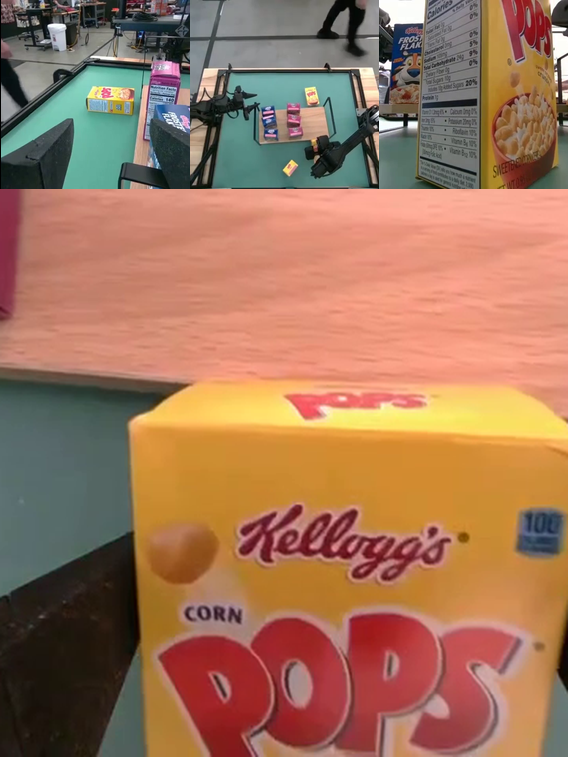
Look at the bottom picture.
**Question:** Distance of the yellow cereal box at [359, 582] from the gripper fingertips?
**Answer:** Close to 25 millimetres.

